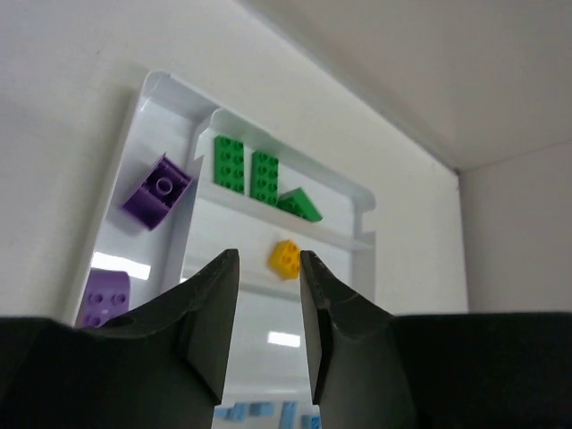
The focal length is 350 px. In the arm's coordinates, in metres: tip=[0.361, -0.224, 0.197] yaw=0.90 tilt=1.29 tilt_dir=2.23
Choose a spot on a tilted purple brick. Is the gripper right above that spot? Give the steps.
Tilted purple brick: pixel (157, 191)
Spot straight below the gripper: (135, 294)
Error right in the image ≈ -0.005 m (measured in the arm's xy plane; from this camera angle, the point appears right of the landing spot)
Error up in the image ≈ 0.078 m
Image right, in the arm's axes = (cos(yaw), sin(yaw)) = (cos(0.90), sin(0.90)) = (0.622, 0.783)
Image up, in the arm's axes = (-sin(yaw), cos(yaw)) = (-0.783, 0.622)
Move = error right × image right + error up × image up = -0.005 × (0.622, 0.783) + 0.078 × (-0.783, 0.622) = (-0.064, 0.045) m
Target = tip + move = (0.361, -0.224) + (-0.064, 0.045) = (0.297, -0.179) m
Distance to move = √((-0.064)² + 0.045²) = 0.078 m
Lined up (within 0.02 m)? 0.078 ≥ 0.02, so no
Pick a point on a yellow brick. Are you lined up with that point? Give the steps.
Yellow brick: pixel (285, 257)
Spot straight below the gripper: (135, 294)
Error right in the image ≈ 0.143 m
Error up in the image ≈ 0.046 m
Image right, in the arm's axes = (cos(yaw), sin(yaw)) = (cos(0.90), sin(0.90)) = (0.622, 0.783)
Image up, in the arm's axes = (-sin(yaw), cos(yaw)) = (-0.783, 0.622)
Move = error right × image right + error up × image up = 0.143 × (0.622, 0.783) + 0.046 × (-0.783, 0.622) = (0.053, 0.141) m
Target = tip + move = (0.361, -0.224) + (0.053, 0.141) = (0.414, -0.083) m
Distance to move = √(0.053² + 0.141²) = 0.151 m
Lined up (within 0.02 m)? 0.151 ≥ 0.02, so no
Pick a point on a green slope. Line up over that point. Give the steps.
Green slope: pixel (298, 205)
Spot straight below the gripper: (135, 294)
Error right in the image ≈ 0.153 m
Error up in the image ≈ 0.105 m
Image right, in the arm's axes = (cos(yaw), sin(yaw)) = (cos(0.90), sin(0.90)) = (0.622, 0.783)
Image up, in the arm's axes = (-sin(yaw), cos(yaw)) = (-0.783, 0.622)
Move = error right × image right + error up × image up = 0.153 × (0.622, 0.783) + 0.105 × (-0.783, 0.622) = (0.013, 0.185) m
Target = tip + move = (0.361, -0.224) + (0.013, 0.185) = (0.374, -0.039) m
Distance to move = √(0.013² + 0.185²) = 0.185 m
Lined up before moving (within 0.02 m)? 0.185 ≥ 0.02, so no
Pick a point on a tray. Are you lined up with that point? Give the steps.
Tray: pixel (170, 85)
Spot straight below the gripper: (135, 294)
Error right in the image ≈ -0.004 m
Error up in the image ≈ 0.183 m
Image right, in the arm's axes = (cos(yaw), sin(yaw)) = (cos(0.90), sin(0.90)) = (0.622, 0.783)
Image up, in the arm's axes = (-sin(yaw), cos(yaw)) = (-0.783, 0.622)
Move = error right × image right + error up × image up = -0.004 × (0.622, 0.783) + 0.183 × (-0.783, 0.622) = (-0.146, 0.111) m
Target = tip + move = (0.361, -0.224) + (-0.146, 0.111) = (0.215, -0.113) m
Distance to move = √((-0.146)² + 0.111²) = 0.183 m
Lined up (within 0.02 m)? 0.183 ≥ 0.02, so no
